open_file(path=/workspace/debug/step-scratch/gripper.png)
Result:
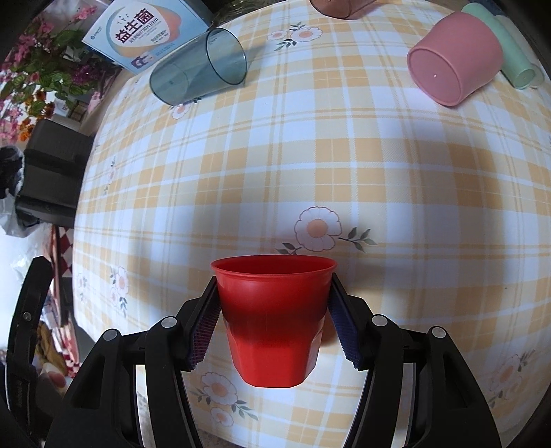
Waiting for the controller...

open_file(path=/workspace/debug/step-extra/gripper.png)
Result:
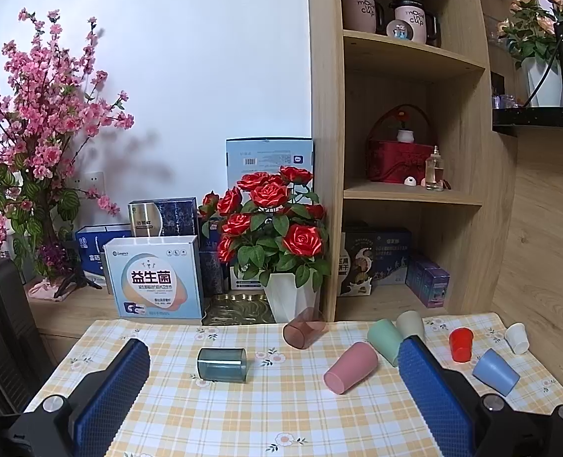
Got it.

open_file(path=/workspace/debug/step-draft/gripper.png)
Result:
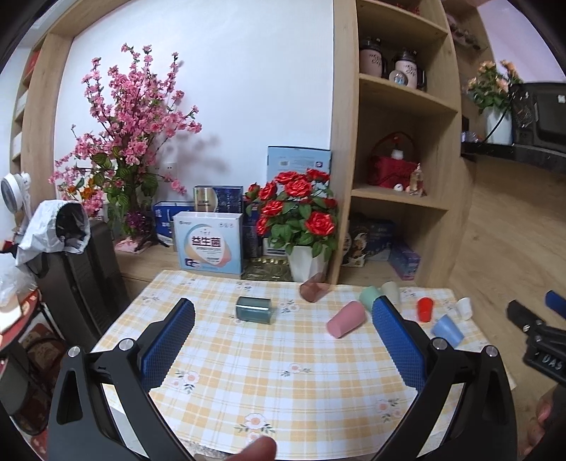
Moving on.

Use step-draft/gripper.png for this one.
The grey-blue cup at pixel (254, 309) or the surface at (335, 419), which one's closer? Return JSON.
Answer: {"estimate": "surface at (335, 419)"}
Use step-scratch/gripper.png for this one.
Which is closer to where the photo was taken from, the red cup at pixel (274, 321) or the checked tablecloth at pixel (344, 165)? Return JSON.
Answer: {"estimate": "red cup"}
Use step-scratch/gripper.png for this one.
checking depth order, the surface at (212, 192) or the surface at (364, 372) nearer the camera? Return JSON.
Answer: {"estimate": "surface at (364, 372)"}
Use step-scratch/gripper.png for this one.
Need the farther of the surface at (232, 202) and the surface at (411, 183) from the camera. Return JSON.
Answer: {"estimate": "surface at (232, 202)"}
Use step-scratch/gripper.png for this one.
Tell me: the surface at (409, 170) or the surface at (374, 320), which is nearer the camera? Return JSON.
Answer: {"estimate": "surface at (374, 320)"}
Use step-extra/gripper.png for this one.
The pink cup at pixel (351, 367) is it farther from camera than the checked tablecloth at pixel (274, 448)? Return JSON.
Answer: {"estimate": true}
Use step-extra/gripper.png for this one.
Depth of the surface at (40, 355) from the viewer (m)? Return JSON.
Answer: {"estimate_m": 0.685}
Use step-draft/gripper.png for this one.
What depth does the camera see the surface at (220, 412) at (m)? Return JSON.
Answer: {"estimate_m": 0.313}
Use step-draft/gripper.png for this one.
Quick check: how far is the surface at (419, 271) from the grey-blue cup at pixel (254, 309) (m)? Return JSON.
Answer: {"estimate_m": 0.731}
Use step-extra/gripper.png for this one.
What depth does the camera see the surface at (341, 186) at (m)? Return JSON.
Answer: {"estimate_m": 0.673}
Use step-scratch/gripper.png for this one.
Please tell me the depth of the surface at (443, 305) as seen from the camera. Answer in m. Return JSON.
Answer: {"estimate_m": 0.099}
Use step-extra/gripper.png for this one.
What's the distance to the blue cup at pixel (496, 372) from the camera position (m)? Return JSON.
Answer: {"estimate_m": 0.474}
